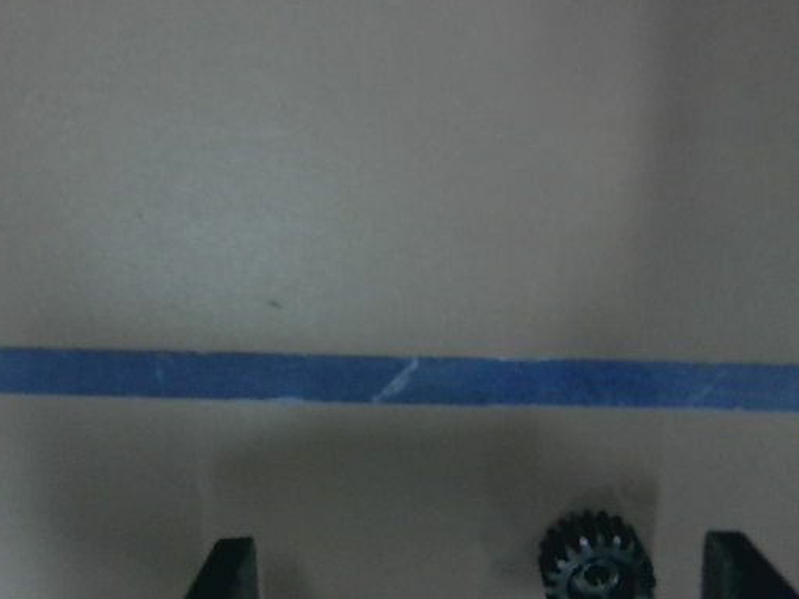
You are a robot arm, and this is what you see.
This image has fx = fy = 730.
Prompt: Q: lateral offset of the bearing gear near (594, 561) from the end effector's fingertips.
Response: It comes to 0.023 m right.

